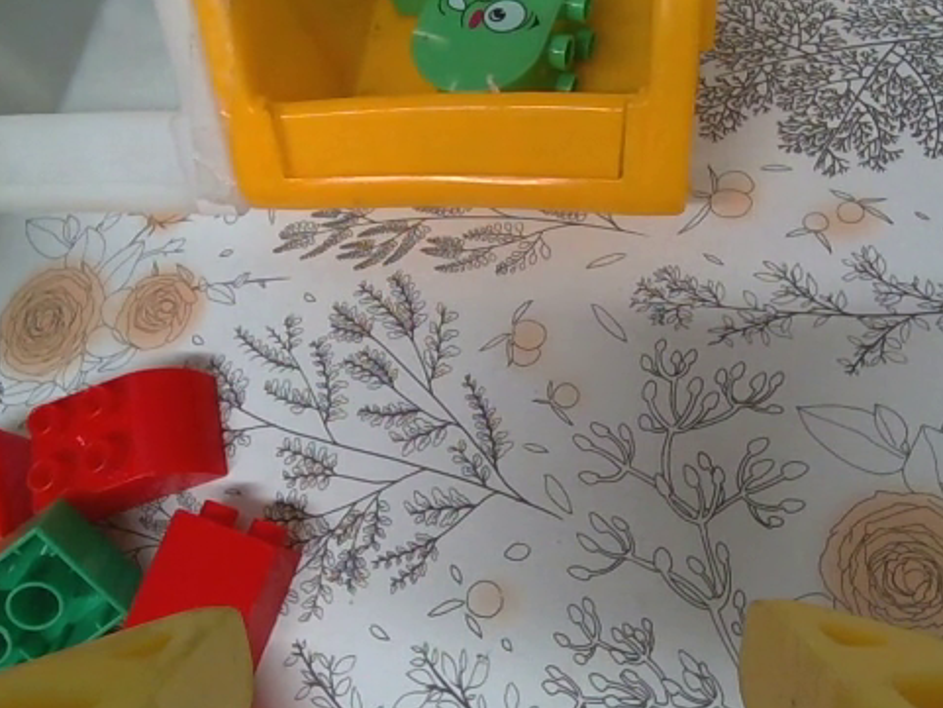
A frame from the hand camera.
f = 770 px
Q: Along the direction of approach, how far does the orange-yellow bin seen at (461, 153) lie ahead of the tips?
A: about 121 mm
Q: Please report the distance between the lens and the white bin seen at (30, 55).
A: about 270 mm
Q: Would the gripper have to move left or right to meet the white bin seen at (30, 55)?
A: left
Q: To get the tool pointing straight at the orange-yellow bin seen at (461, 153), which way do I go and by how much?
A: 6 mm left and 35 mm up
